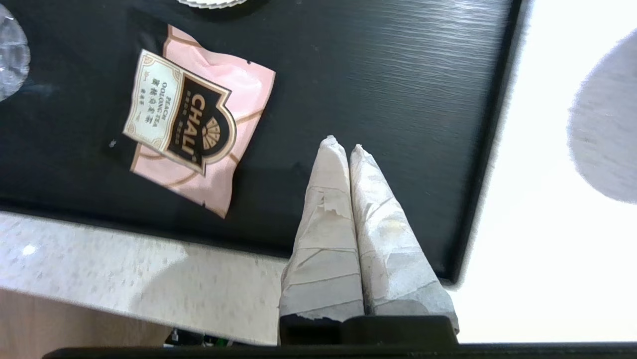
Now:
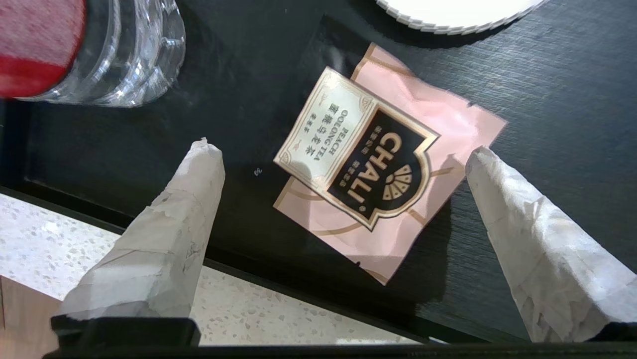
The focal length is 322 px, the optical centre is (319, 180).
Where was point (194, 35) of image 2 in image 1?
[34, 36]
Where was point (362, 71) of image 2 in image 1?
[168, 48]
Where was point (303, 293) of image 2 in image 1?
[162, 233]
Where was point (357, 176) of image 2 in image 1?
[183, 134]
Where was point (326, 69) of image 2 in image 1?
[143, 50]
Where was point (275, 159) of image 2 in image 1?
[124, 131]
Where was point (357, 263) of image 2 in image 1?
[203, 205]
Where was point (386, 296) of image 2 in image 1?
[232, 227]
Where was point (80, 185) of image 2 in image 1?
out of view
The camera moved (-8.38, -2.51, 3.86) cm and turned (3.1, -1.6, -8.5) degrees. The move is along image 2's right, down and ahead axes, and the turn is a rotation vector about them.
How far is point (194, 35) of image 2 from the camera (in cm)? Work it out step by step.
Match in image 1: (34, 36)
Lens distortion: small
Corrected for the turn = (34, 36) rotated by (-3.1, 1.6, 8.5) degrees = (78, 22)
Parallax in x = 78 − 194 = -116 px
Pixels from centre = 78 − 319 = -241 px
Depth = (focal length × move right − pixels from centre × move ahead) ÷ parallax = (322 × (-8.38) − (-241) × 3.86) ÷ (-116) = (-2698.36 − (-930.26)) ÷ (-116) = -1768.1 ÷ (-116) = 15.2 cm
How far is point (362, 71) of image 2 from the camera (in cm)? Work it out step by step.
Match in image 1: (168, 48)
Lens distortion: small
Corrected for the turn = (168, 48) rotated by (-3.1, 1.6, 8.5) degrees = (201, 50)
Parallax in x = 201 − 362 = -161 px
Pixels from centre = 201 − 319 = -118 px
Depth = (focal length × move right − pixels from centre × move ahead) ÷ parallax = (322 × (-8.38) − (-118) × 3.86) ÷ (-161) = (-2698.36 − (-455.48)) ÷ (-161) = -2242.88 ÷ (-161) = 13.9 cm
